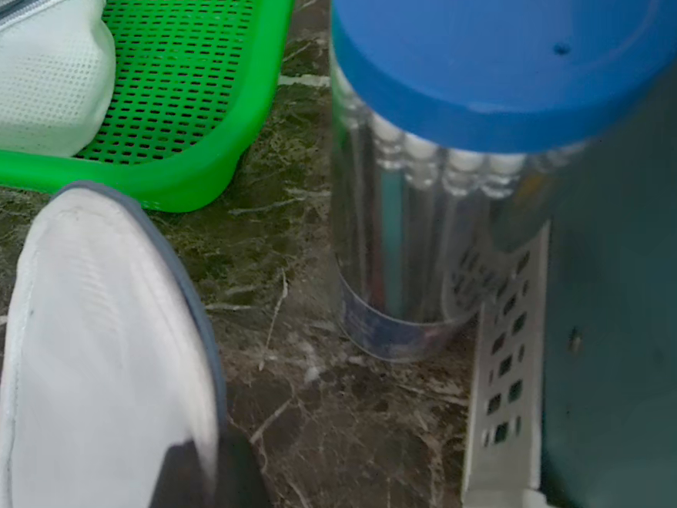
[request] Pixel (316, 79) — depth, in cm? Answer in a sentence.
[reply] Pixel (316, 79) appears at a camera distance of 35.6 cm.
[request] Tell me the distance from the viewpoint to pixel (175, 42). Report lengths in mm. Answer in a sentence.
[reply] The distance between the lens and pixel (175, 42) is 361 mm.
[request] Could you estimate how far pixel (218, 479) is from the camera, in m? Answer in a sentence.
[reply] From where the picture was taken, pixel (218, 479) is about 0.087 m away.
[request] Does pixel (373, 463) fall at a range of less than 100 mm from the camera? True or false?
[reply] false
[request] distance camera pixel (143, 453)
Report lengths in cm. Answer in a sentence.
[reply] The range from the camera to pixel (143, 453) is 11.1 cm.
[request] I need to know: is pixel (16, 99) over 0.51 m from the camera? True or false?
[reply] false
